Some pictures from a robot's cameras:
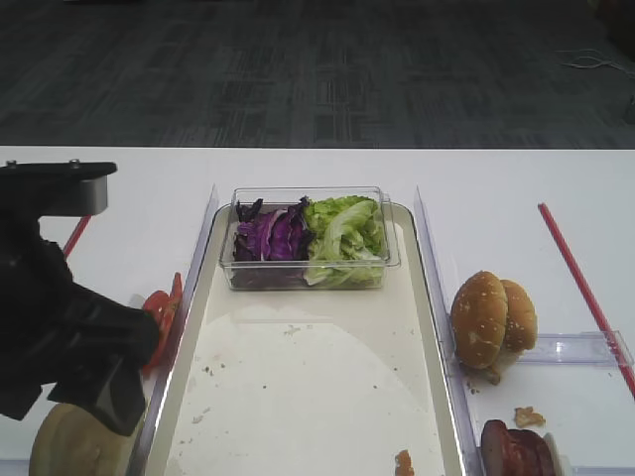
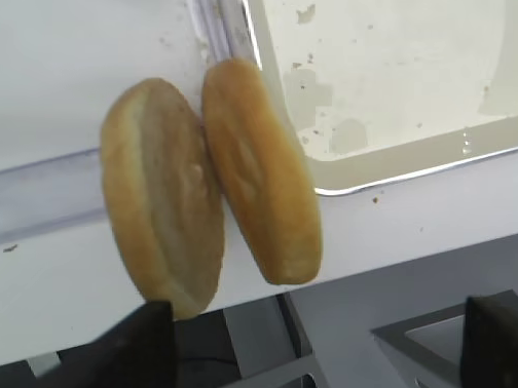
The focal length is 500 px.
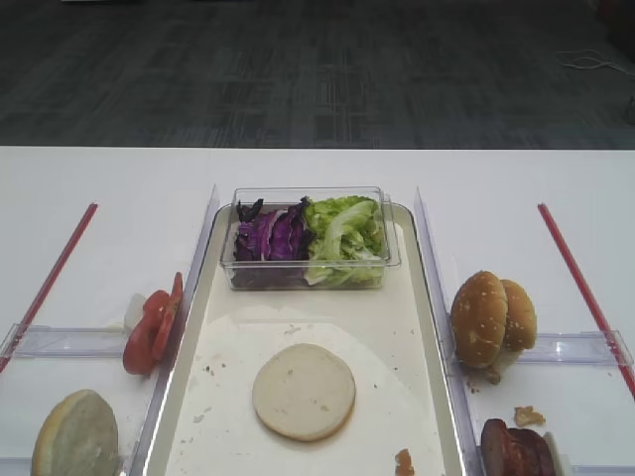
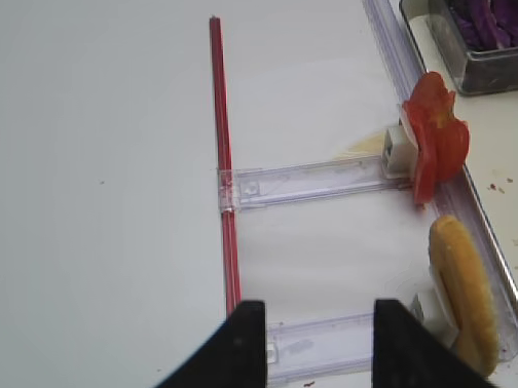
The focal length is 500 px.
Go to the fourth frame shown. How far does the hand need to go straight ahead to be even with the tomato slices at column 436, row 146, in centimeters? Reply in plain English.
About 26.1 cm.

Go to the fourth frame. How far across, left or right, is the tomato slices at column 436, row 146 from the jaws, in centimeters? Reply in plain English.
8.9 cm to the right, roughly.

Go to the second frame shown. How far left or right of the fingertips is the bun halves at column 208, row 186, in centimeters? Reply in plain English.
Roughly 4.6 cm to the left.

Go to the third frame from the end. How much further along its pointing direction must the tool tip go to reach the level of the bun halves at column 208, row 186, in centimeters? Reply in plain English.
The bun halves at column 208, row 186 is 10.3 cm ahead.

